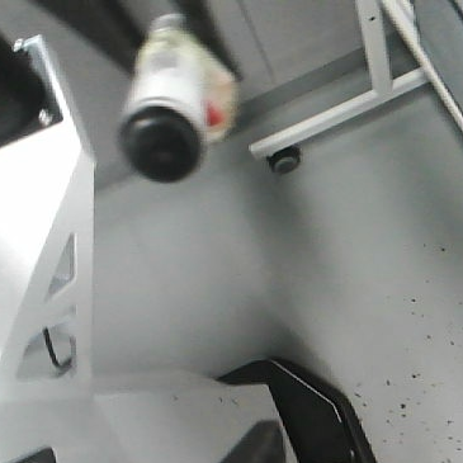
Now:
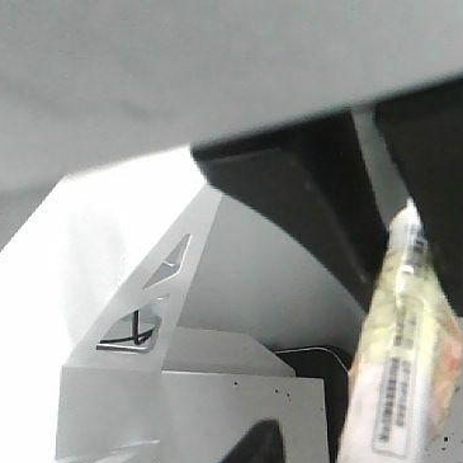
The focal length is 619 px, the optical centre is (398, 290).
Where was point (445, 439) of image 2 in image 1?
[403, 406]
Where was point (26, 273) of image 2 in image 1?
out of view
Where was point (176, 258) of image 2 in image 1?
[67, 268]
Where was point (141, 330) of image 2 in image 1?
[59, 358]
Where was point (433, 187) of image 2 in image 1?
moved
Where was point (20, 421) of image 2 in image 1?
out of view
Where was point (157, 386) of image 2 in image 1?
[93, 410]
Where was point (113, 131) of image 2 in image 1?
out of view
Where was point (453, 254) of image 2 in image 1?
moved
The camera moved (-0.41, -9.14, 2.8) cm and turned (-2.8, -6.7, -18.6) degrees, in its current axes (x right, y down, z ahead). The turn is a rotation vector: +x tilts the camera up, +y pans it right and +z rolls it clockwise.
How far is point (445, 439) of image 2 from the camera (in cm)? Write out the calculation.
In image 1: (403, 406)
Lens distortion: small
Without the rotation = (403, 406) rotated by (2.8, 6.7, 18.6) degrees = (442, 383)
Shift in y = 383 − 439 = -56 px
Pixels from centre = 383 − 290 = 93 px
Depth = (focal length × move down − pixels from centre × move ahead) ÷ shift = (619 × (-9.14) − 93 × 2.8) ÷ (-56) = (-5657.66 − 260.4) ÷ (-56) = -5918.06 ÷ (-56) = 105.7 cm
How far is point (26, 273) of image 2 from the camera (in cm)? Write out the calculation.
In image 1: out of view, so can't triangulate
Estimated depth ≈ 49.0 cm
